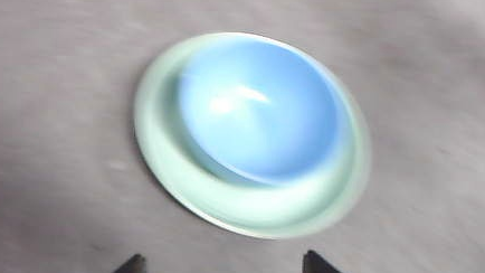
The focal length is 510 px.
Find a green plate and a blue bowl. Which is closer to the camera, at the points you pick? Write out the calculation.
Green plate: at (260, 212), depth ≈ 41.8 cm
Blue bowl: at (264, 112), depth ≈ 46.6 cm
Depths: 41.8 < 46.6
Answer: green plate
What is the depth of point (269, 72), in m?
0.459
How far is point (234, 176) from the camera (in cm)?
38.9
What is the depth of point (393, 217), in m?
0.458
